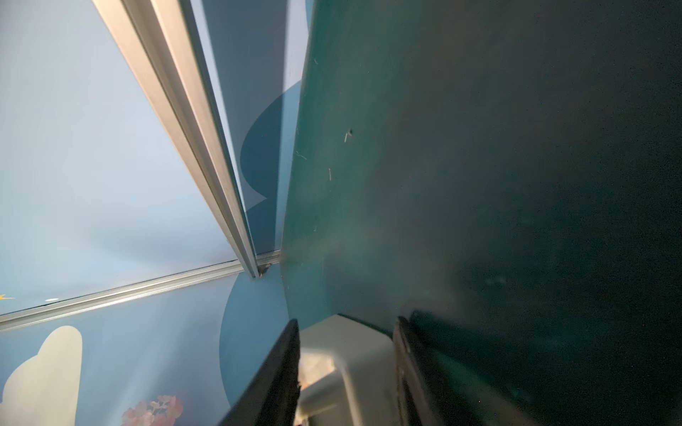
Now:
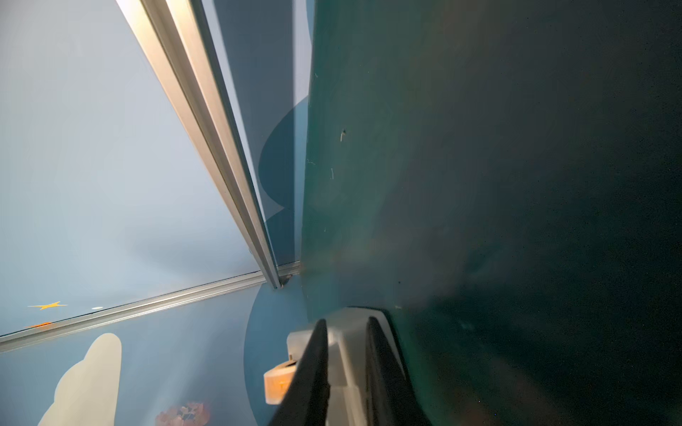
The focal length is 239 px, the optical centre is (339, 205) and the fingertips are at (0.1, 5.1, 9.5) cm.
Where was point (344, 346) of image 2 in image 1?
[349, 377]
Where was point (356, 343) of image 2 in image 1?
[364, 376]
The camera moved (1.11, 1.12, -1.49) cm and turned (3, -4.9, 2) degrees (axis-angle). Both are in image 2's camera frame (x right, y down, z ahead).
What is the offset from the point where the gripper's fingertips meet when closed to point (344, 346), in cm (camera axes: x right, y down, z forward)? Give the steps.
Match in image 1: (349, 377)
Lens distortion: small
With the camera's turn undone = (349, 377) rotated by (-3, 4.9, -2) degrees = (377, 398)
Parallax in y = 398 - 346 = 52 px
Pixels from centre = 398 - 205 = 193 px
Depth = (focal length * move down - pixels from centre * move ahead) / parallax = (239 * 1.12 - 193 * (-1.49)) / 52 = (267.68 - (-287.57)) / 52 = 555.25 / 52 = 10.7 cm
Right of the camera ≈ 0.2 cm
Down from the camera ≈ 5.9 cm
From the fingertips = (right, down, depth) - fingertips = (0.2, 5.9, 10.7) - (0.1, 5.1, 9.5) = (0.1, 0.8, 1.2) cm
Between the fingers? maybe
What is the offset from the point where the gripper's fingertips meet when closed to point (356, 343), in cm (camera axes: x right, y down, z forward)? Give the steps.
Match in image 1: (364, 376)
Lens distortion: small
With the camera's turn undone = (364, 376) rotated by (-3, 4.9, -2) degrees = (393, 397)
Parallax in y = 397 - 343 = 54 px
Pixels from centre = 397 - 205 = 192 px
Depth = (focal length * move down - pixels from centre * move ahead) / parallax = (239 * 1.12 - 192 * (-1.49)) / 54 = (267.68 - (-286.08)) / 54 = 553.76 / 54 = 10.3 cm
Right of the camera ≈ 0.7 cm
Down from the camera ≈ 5.6 cm
From the fingertips = (right, down, depth) - fingertips = (0.7, 5.6, 10.3) - (0.1, 5.1, 9.5) = (0.6, 0.5, 0.8) cm
Between the fingers? yes
